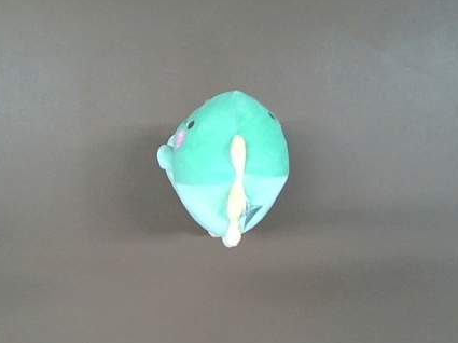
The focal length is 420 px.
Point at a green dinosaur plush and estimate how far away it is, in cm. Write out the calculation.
Pixel: (223, 161)
Opposite edges: (186, 207), (274, 116)
Apparent size = sqrt((274 - 186)**2 + (207 - 116)**2) = 127 px
Physical size ~ 10.8 cm
Distance from the camera = focal length * physical size / apparent size = 420 * 10.8 / 127 = 35.7 cm
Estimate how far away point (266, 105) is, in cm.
49.7
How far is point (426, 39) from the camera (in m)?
0.480
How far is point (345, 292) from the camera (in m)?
0.545
